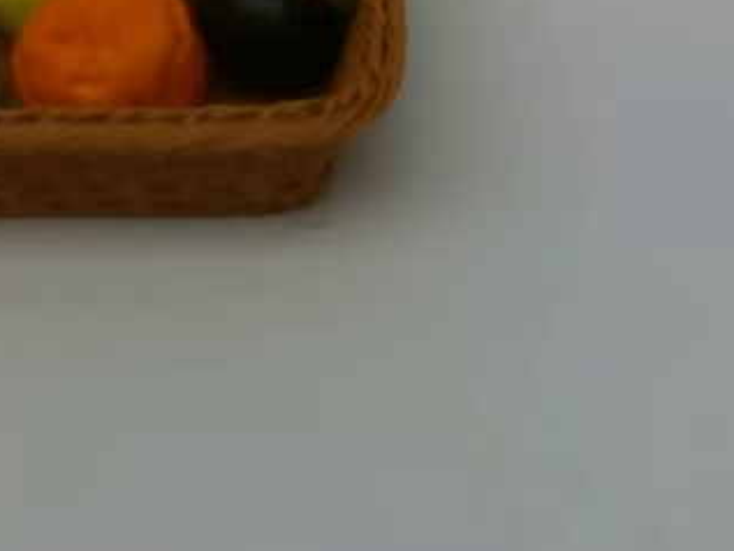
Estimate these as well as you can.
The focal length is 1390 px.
What's the camera's distance to the surface at (24,318)? In centimeters, please. -> It's 51.1 cm away.
What's the camera's distance to the surface at (621,17)? In centimeters, please. -> It's 64.5 cm away.
What's the camera's distance to the surface at (40,15)? In centimeters, please. -> It's 54.0 cm away.
What's the camera's distance to the surface at (346,172)? In centimeters, please. -> It's 56.9 cm away.
What's the camera's distance to the surface at (334,549)? In centimeters, please. -> It's 43.3 cm away.
What's the camera's distance to the surface at (471,103)? In centimeters, please. -> It's 60.1 cm away.
camera to the surface at (674,496) distance pls
In centimeters, please. -> Roughly 44.7 cm.
